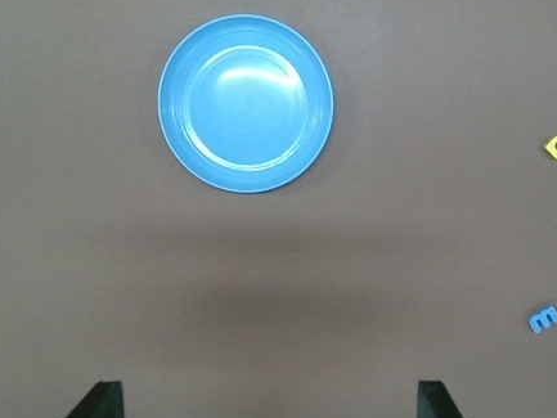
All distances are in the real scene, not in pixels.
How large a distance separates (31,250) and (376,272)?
422 mm

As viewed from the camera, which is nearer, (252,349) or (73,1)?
(73,1)

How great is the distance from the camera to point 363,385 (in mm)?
641

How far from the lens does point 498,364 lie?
0.63 meters

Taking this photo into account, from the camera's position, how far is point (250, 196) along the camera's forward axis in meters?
0.60

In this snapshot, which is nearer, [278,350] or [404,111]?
[404,111]

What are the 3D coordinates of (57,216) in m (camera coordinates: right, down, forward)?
(-0.265, 0.009, 0.611)

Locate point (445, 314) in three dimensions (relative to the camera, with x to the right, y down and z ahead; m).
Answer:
(0.212, 0.134, 0.622)

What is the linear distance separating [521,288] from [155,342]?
468 mm

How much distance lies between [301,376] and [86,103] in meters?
0.42

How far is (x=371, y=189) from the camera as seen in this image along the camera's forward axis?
1.958 feet

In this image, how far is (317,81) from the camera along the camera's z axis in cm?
56.4

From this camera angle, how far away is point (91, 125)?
0.59 metres

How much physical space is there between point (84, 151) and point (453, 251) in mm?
461

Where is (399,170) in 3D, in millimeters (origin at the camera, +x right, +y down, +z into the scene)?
(145, -46, 591)

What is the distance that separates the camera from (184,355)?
2.097 ft

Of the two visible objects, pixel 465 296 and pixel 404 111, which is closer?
pixel 404 111

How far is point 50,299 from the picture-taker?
63.1cm

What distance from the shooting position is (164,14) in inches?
22.26

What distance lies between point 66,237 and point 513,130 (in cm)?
55.4

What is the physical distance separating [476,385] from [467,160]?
296mm
